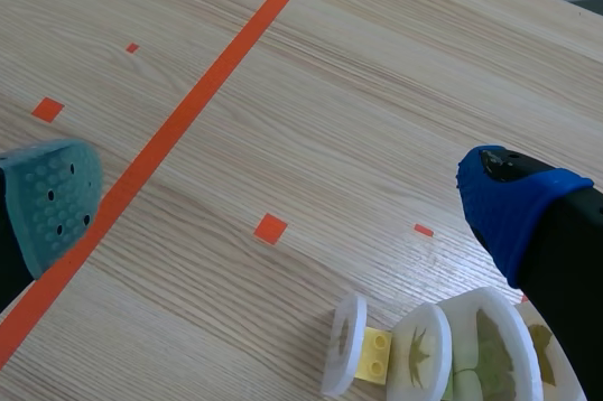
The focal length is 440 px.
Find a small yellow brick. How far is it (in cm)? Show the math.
Pixel: (376, 353)
Edge pixels: (369, 381), (381, 329)
Span in the image = sqrt((381 - 369)^2 + (381 - 329)^2) = 53 px
Actual span ≈ 3.4 cm
Distance = focal length * actual span / span in the image = 440 * 3.4 / 53 = 28.2 cm
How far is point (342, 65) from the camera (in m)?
0.423
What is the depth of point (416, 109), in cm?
40.8
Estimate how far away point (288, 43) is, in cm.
42.9
